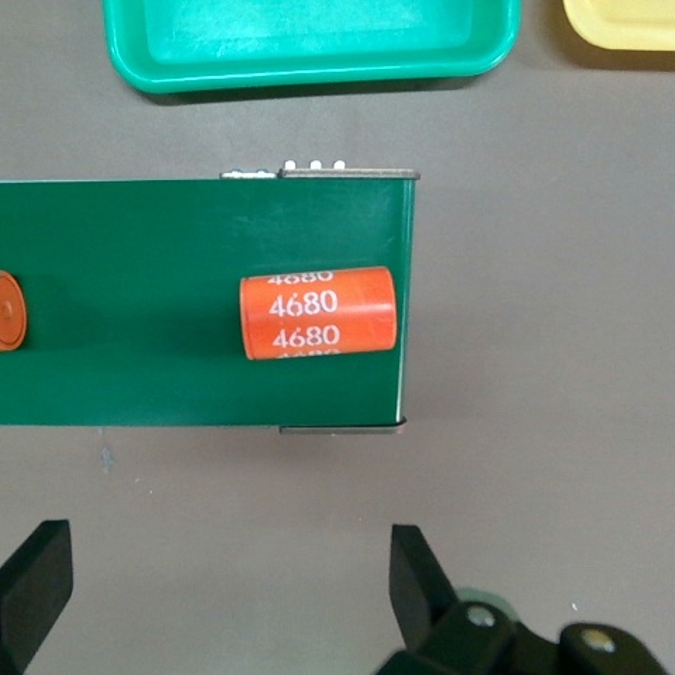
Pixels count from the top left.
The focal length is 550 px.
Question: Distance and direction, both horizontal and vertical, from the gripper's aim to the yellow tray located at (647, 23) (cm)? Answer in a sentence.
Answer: To center the yellow tray located at (647, 23) on the tool axis, the gripper moves 24.6 cm right and 23.5 cm up.

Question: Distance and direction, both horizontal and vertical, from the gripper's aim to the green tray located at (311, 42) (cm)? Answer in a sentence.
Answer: To center the green tray located at (311, 42) on the tool axis, the gripper moves 3.8 cm right and 22.9 cm up.

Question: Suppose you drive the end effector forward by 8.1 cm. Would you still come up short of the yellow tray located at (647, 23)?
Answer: yes

